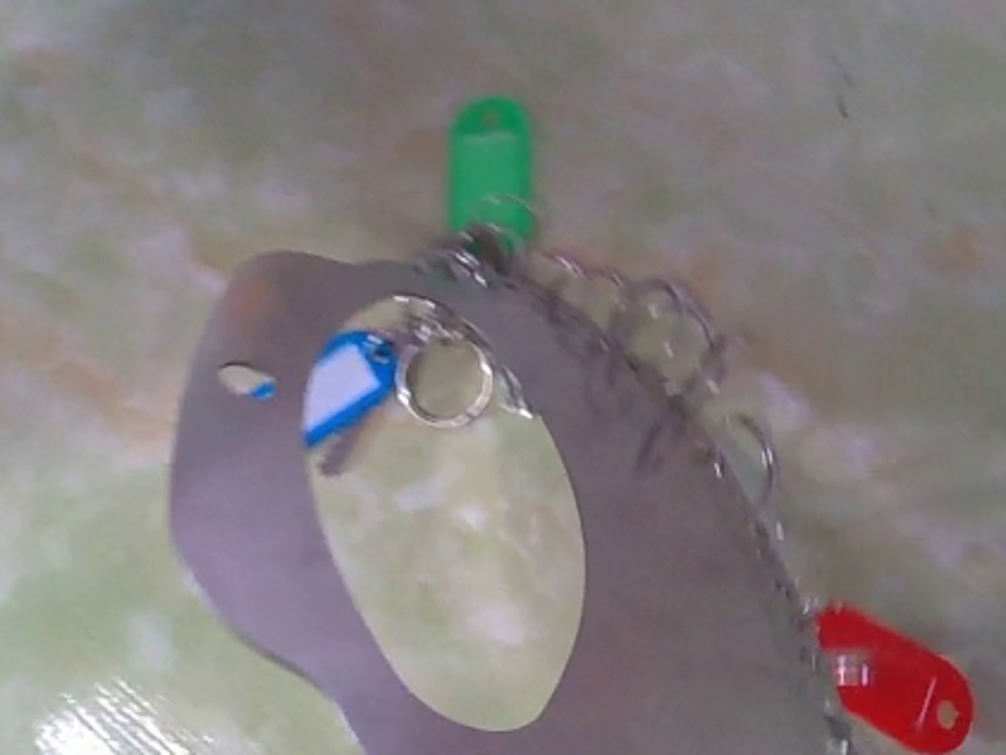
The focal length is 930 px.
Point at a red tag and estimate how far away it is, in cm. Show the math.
Position in the image: (899, 686)
Edge pixels: (821, 644), (969, 726)
Size in the image = √((969 − 821)² + (726 − 644)²) = 169 px
Physical size ≈ 3.6 cm
Depth = focal length × physical size / size in the image = 930 × 3.6 / 169 = 19.8 cm
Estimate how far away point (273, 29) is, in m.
0.271
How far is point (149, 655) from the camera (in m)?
0.237
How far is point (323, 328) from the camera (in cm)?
24.4
